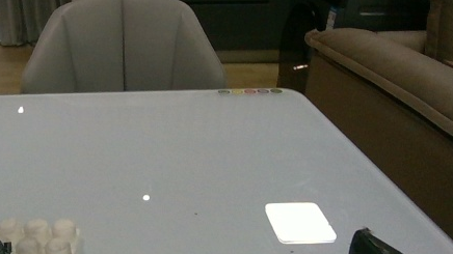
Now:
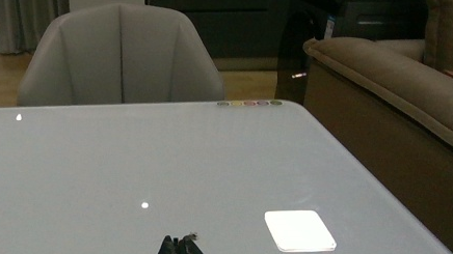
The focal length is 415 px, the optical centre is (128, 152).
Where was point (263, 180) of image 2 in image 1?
[263, 166]
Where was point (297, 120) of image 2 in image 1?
[298, 108]
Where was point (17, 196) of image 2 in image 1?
[21, 180]
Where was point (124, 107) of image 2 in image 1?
[125, 94]
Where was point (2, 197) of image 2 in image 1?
[7, 181]
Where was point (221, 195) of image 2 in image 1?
[222, 179]
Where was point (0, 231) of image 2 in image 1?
[5, 213]
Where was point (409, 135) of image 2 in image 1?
[409, 124]
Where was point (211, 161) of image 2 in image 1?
[212, 147]
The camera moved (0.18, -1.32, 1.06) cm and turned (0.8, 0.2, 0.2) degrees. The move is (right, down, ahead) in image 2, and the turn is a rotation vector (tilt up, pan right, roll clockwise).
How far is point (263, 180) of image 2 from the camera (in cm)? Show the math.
Match in image 1: (263, 166)
Lens distortion: small
Corrected for the turn = (263, 166) rotated by (-0.8, -0.2, -0.2) degrees = (262, 171)
Disparity in y = 171 - 180 = -9 px, too small to triangulate
Depth by eye ~ 63.3 cm
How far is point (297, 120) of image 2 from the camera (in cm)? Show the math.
Match in image 1: (298, 108)
Lens distortion: small
Corrected for the turn = (298, 108) rotated by (-0.8, -0.2, -0.2) degrees = (296, 113)
Disparity in y = 113 - 120 = -7 px, too small to triangulate
Depth by eye ~ 82.2 cm
